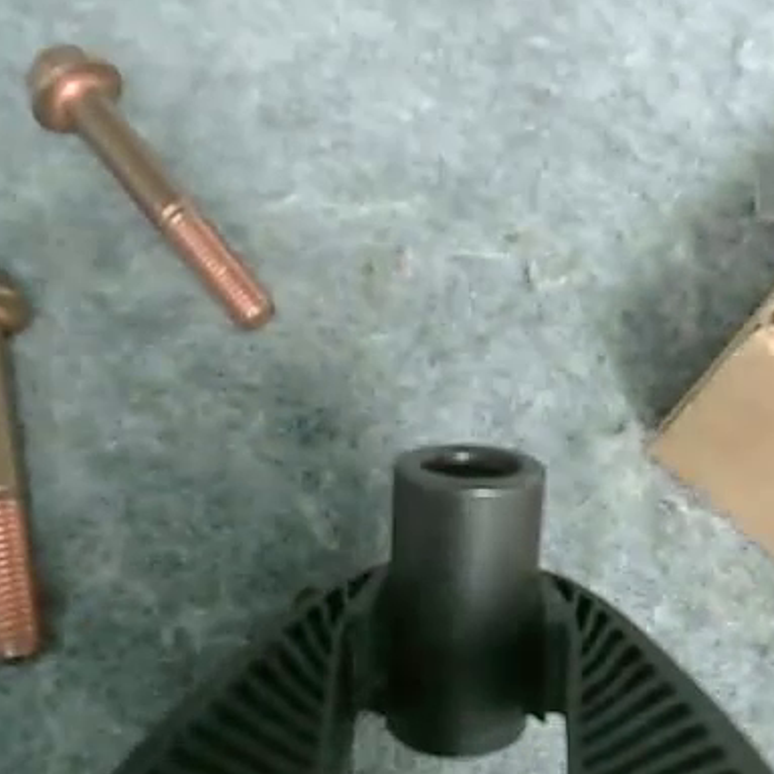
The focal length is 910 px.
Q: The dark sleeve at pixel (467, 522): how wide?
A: The estimated width of the dark sleeve at pixel (467, 522) is 2.3 cm.
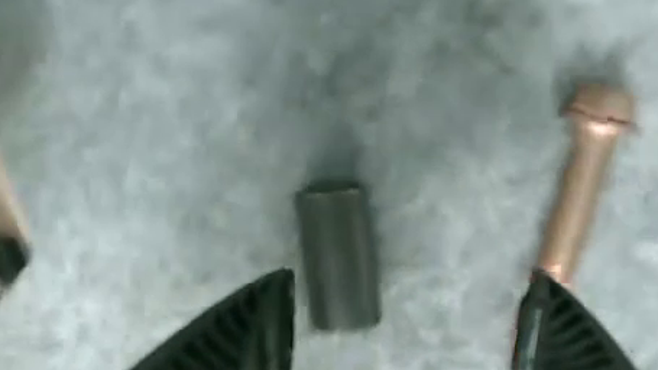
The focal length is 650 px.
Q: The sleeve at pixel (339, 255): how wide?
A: The estimated width of the sleeve at pixel (339, 255) is 1.8 cm.
